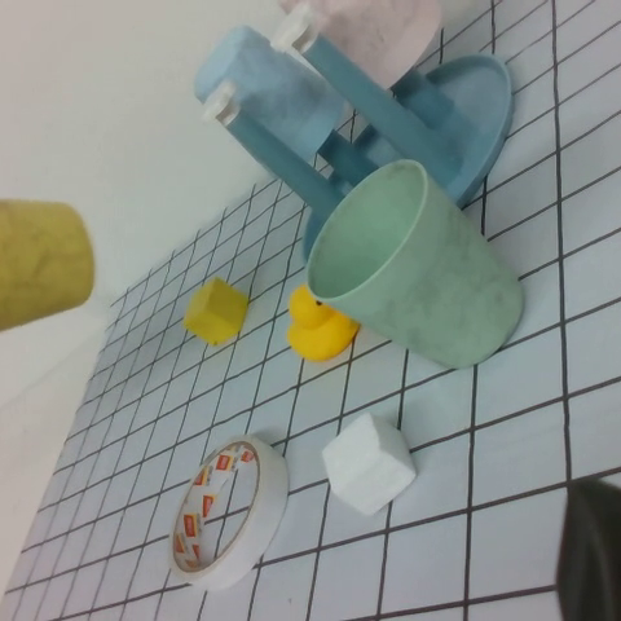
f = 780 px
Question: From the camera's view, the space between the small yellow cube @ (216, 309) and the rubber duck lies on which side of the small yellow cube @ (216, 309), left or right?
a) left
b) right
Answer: b)

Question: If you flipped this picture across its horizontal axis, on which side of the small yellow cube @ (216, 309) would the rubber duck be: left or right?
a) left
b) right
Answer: b)

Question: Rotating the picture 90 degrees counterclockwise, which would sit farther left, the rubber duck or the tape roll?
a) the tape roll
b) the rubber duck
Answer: b)

